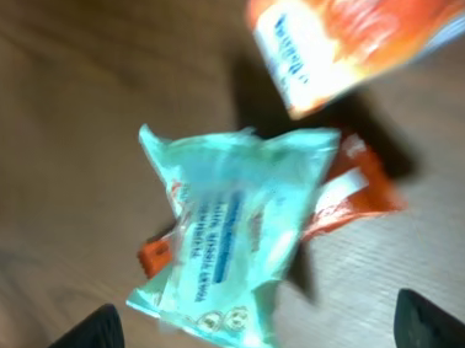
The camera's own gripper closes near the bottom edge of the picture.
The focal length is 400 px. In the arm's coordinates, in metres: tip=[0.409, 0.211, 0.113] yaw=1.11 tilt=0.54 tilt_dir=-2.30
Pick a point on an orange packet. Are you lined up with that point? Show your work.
Orange packet: pixel (358, 194)
Where the gripper would land: (360, 208)
Error right in the picture ≈ -0.002 m
Error up in the picture ≈ 0.006 m
Picture right, in the arm's axes = (cos(yaw), sin(yaw)) = (cos(1.11), sin(1.11)) = (0.445, 0.896)
Picture up, in the arm's axes = (-sin(yaw), cos(yaw)) = (-0.896, 0.445)
Move = error right × picture right + error up × picture up = -0.002 × (0.445, 0.896) + 0.006 × (-0.896, 0.445) = (-0.006, 0.001) m
Target = tip + move = (0.409, 0.211) + (-0.006, 0.001) = (0.403, 0.212) m
Length of the move = √((-0.006)² + 0.001²) = 0.006 m
Lined up (within 0.02 m)? 0.006 < 0.02, so yes
